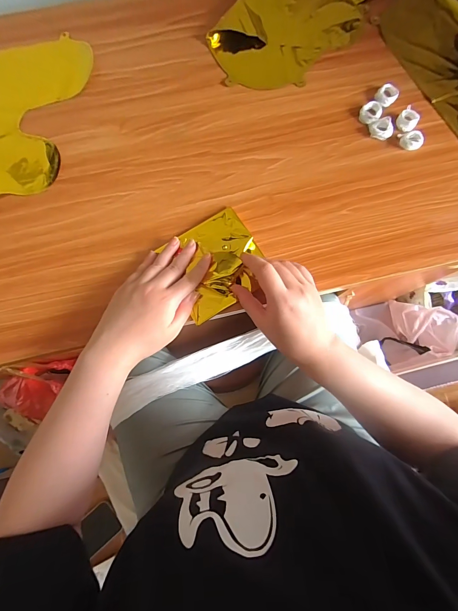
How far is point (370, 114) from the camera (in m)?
0.426
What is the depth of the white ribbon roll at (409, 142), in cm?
42.1
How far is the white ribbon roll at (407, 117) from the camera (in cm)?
42.7
